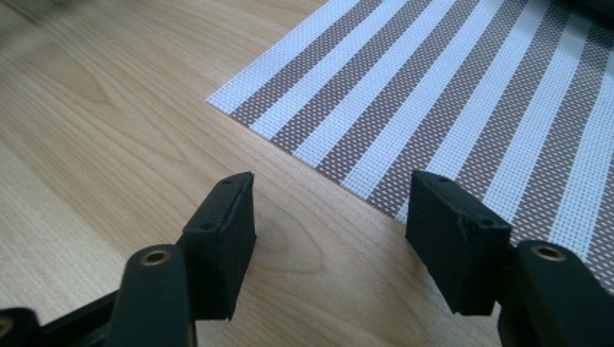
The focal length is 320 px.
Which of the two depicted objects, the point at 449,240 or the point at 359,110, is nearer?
the point at 449,240

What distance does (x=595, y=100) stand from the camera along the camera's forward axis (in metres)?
0.139

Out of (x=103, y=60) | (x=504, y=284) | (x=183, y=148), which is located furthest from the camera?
(x=103, y=60)

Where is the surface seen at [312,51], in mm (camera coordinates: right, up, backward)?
(3, 61, -156)

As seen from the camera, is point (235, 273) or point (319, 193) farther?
point (319, 193)

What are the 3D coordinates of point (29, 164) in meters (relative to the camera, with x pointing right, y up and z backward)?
(-0.108, 0.004, -0.122)

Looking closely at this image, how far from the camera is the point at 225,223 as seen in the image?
68mm

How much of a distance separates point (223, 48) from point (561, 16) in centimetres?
18.3

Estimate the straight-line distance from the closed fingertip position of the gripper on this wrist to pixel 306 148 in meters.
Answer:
0.025

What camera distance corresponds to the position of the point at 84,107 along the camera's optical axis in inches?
5.41

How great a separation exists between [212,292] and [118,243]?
0.058 m

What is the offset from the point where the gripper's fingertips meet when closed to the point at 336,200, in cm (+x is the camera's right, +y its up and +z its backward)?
(0.2, -0.1, -0.2)

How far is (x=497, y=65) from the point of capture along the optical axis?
0.494 feet

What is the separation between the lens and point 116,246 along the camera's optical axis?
0.105 m

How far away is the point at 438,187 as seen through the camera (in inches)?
3.21

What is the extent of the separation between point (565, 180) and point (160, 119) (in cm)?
16.3

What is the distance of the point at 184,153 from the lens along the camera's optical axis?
0.409 feet

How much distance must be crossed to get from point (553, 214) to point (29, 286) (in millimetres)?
177

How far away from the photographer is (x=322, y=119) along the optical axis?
134 mm

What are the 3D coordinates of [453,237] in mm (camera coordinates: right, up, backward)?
(33, -14, -70)

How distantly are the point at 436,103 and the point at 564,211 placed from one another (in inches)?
2.46

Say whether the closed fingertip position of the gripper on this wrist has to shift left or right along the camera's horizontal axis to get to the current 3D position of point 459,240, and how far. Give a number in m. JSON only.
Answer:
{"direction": "right", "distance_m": 0.025}

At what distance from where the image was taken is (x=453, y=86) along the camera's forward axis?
144mm

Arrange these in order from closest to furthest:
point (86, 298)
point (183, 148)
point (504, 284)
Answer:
point (504, 284)
point (86, 298)
point (183, 148)

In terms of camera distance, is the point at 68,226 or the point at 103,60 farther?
the point at 103,60

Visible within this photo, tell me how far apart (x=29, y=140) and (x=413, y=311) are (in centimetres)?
15.9

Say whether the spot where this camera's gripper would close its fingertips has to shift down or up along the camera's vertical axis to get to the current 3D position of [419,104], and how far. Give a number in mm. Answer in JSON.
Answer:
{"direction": "up", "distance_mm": 39}
